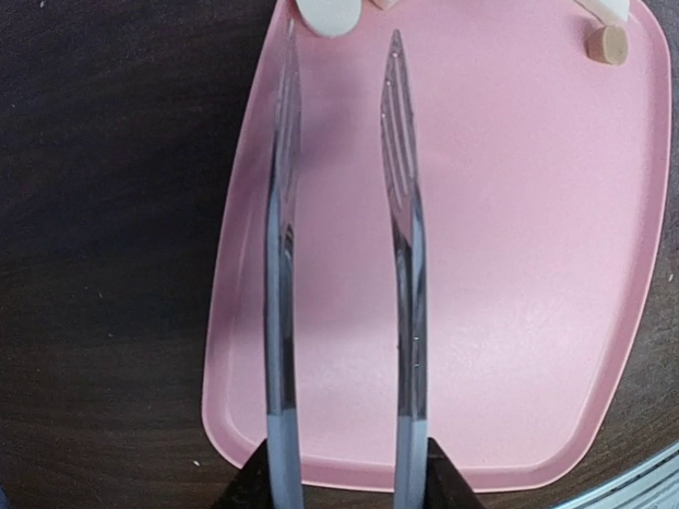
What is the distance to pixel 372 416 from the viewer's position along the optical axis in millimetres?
166

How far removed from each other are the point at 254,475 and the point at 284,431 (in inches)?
0.68

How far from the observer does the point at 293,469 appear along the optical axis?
0.066m

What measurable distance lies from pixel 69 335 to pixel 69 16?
0.172 m

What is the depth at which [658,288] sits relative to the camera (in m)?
0.172

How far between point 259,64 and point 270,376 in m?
0.122

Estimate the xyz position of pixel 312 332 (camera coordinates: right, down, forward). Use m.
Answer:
(-0.012, 0.034, 0.159)

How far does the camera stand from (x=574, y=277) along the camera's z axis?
16.4cm

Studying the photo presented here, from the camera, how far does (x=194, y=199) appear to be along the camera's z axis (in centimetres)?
15.1

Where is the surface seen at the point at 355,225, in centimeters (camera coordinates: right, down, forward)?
(0.7, -1.2, 15.4)

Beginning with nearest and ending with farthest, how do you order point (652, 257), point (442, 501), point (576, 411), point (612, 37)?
1. point (442, 501)
2. point (612, 37)
3. point (652, 257)
4. point (576, 411)

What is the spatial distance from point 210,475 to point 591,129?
0.909 feet

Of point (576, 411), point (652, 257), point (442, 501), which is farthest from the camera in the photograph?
point (576, 411)

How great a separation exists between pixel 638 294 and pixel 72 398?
32.4 cm

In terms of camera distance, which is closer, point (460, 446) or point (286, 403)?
point (286, 403)

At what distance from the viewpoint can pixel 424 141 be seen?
0.497 feet

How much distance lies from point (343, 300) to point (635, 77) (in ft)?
0.707

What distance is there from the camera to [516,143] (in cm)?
15.4

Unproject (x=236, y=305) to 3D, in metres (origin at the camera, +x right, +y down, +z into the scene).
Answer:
(-0.045, 0.022, 0.154)

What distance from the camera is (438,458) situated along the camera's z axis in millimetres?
76

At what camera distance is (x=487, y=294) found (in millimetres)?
162
